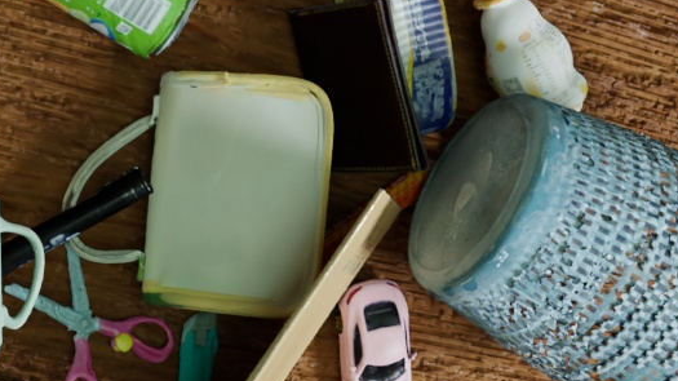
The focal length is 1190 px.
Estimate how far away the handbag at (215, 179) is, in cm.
81.7
